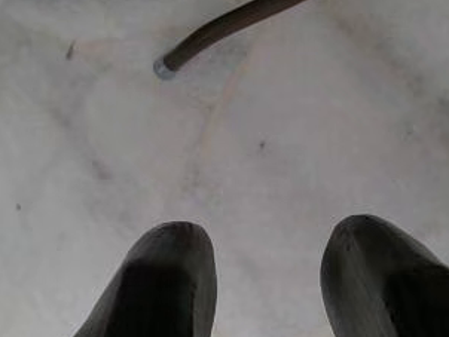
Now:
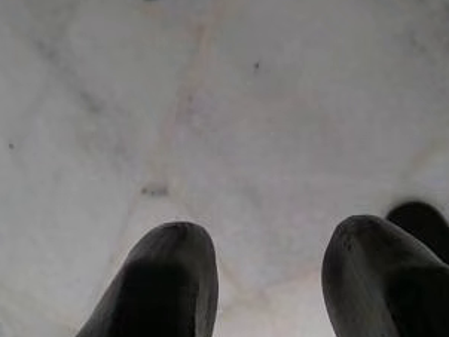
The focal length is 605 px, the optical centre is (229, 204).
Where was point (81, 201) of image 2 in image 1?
[82, 264]
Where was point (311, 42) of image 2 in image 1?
[314, 126]
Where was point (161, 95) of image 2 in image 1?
[169, 167]
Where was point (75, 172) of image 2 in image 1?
[79, 237]
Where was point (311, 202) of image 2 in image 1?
[308, 278]
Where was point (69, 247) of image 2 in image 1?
[67, 309]
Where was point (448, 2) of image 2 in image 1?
[442, 97]
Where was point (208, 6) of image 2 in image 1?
[219, 88]
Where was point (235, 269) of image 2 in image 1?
out of view
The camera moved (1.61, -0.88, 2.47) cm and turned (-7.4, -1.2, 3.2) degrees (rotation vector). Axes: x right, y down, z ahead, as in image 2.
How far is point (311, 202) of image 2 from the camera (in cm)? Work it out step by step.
In image 1: (308, 278)
Lens distortion: small
Corrected for the turn = (308, 278) rotated by (7.4, 1.2, -3.2) degrees = (322, 195)
Parallax in x = 322 - 311 = 11 px
Pixels from centre = 322 - 229 = 93 px
Depth = (focal length × move right - pixels from centre × move ahead) / parallax = (605 × 1.61 - 93 × 2.47) / 11 = (974.05 - 229.71) / 11 = 744.34 / 11 = 67.7 cm
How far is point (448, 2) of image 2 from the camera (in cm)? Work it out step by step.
In image 1: (442, 97)
Lens distortion: small
Corrected for the turn = (442, 97) rotated by (7.4, 1.2, -3.2) degrees = (455, 0)
Parallax in x = 455 - 448 = 7 px, too small to triangulate
Depth by eye ≈ 62.5 cm
